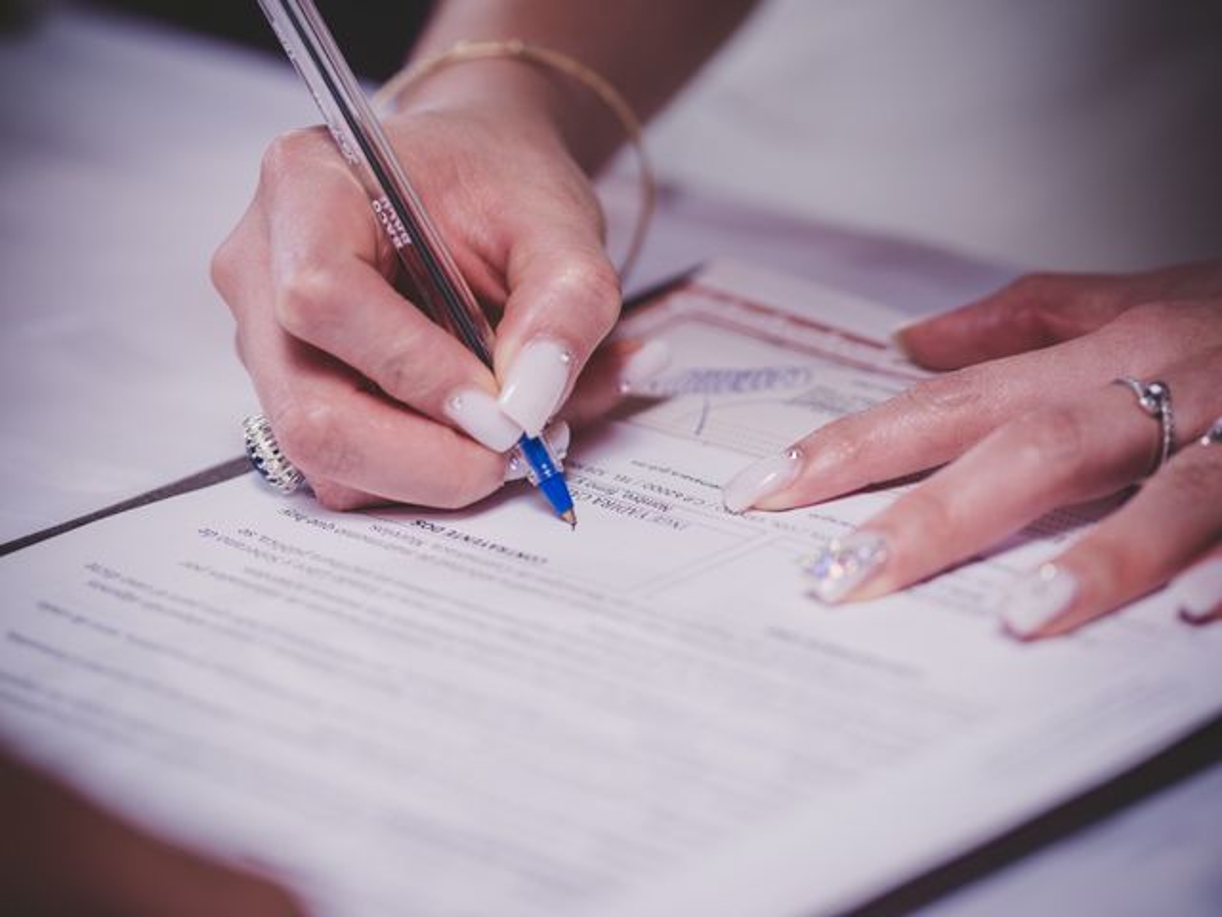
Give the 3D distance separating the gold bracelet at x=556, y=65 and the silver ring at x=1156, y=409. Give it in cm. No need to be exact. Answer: Around 19 cm
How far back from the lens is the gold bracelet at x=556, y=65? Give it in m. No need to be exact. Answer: Around 0.43 m
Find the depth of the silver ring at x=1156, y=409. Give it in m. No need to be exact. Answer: Around 0.31 m
